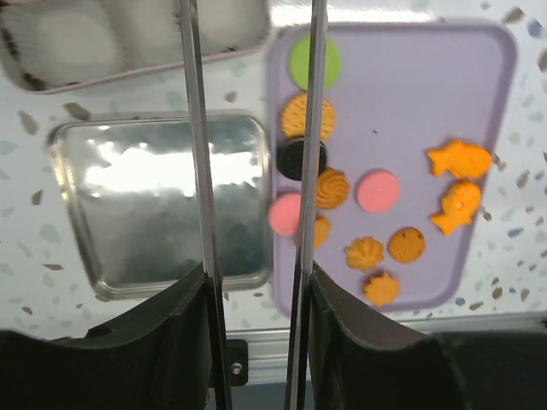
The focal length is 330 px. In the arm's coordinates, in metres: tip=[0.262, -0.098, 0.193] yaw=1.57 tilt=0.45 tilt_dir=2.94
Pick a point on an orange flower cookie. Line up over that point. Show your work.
Orange flower cookie: pixel (333, 185)
Going straight down, the gripper lands at: (248, 159)
Offset right in the image ≈ 0.080 m
Offset up in the image ≈ -0.024 m
Image right, in the arm's axes = (cos(yaw), sin(yaw)) = (cos(1.57), sin(1.57)) = (0.001, 1.000)
Image up, in the arm's axes = (-sin(yaw), cos(yaw)) = (-1.000, 0.001)
Move = offset right × image right + offset up × image up = 0.080 × (0.001, 1.000) + (-0.024) × (-1.000, 0.001) = (0.024, 0.080) m
Goal = tip + move = (0.262, -0.098) + (0.024, 0.080) = (0.286, -0.018) m
Length of the move = √(0.024² + 0.080²) = 0.084 m
Lined up to begin with (within 0.02 m)? 0.084 ≥ 0.02, so no
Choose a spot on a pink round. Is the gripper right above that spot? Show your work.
Pink round: pixel (379, 188)
Going straight down, the gripper lands at: (248, 159)
Offset right in the image ≈ 0.128 m
Offset up in the image ≈ -0.029 m
Image right, in the arm's axes = (cos(yaw), sin(yaw)) = (cos(1.57), sin(1.57)) = (0.001, 1.000)
Image up, in the arm's axes = (-sin(yaw), cos(yaw)) = (-1.000, 0.001)
Move = offset right × image right + offset up × image up = 0.128 × (0.001, 1.000) + (-0.029) × (-1.000, 0.001) = (0.029, 0.128) m
Goal = tip + move = (0.262, -0.098) + (0.029, 0.128) = (0.291, 0.030) m
Length of the move = √(0.029² + 0.128²) = 0.131 m
Lined up (within 0.02 m)? 0.131 ≥ 0.02, so no
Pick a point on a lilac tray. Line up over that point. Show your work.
Lilac tray: pixel (416, 84)
Going straight down, the gripper lands at: (248, 159)
Offset right in the image ≈ 0.153 m
Offset up in the image ≈ 0.068 m
Image right, in the arm's axes = (cos(yaw), sin(yaw)) = (cos(1.57), sin(1.57)) = (0.001, 1.000)
Image up, in the arm's axes = (-sin(yaw), cos(yaw)) = (-1.000, 0.001)
Move = offset right × image right + offset up × image up = 0.153 × (0.001, 1.000) + 0.068 × (-1.000, 0.001) = (-0.068, 0.153) m
Goal = tip + move = (0.262, -0.098) + (-0.068, 0.153) = (0.194, 0.055) m
Length of the move = √((-0.068)² + 0.153²) = 0.167 m
Lined up to begin with (within 0.02 m)? 0.167 ≥ 0.02, so no
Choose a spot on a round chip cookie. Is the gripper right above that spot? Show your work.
Round chip cookie: pixel (407, 243)
Going straight down, the gripper lands at: (248, 159)
Offset right in the image ≈ 0.169 m
Offset up in the image ≈ -0.095 m
Image right, in the arm's axes = (cos(yaw), sin(yaw)) = (cos(1.57), sin(1.57)) = (0.001, 1.000)
Image up, in the arm's axes = (-sin(yaw), cos(yaw)) = (-1.000, 0.001)
Move = offset right × image right + offset up × image up = 0.169 × (0.001, 1.000) + (-0.095) × (-1.000, 0.001) = (0.095, 0.169) m
Goal = tip + move = (0.262, -0.098) + (0.095, 0.169) = (0.357, 0.071) m
Length of the move = √(0.095² + 0.169²) = 0.194 m
Lined up (within 0.02 m)? 0.194 ≥ 0.02, so no
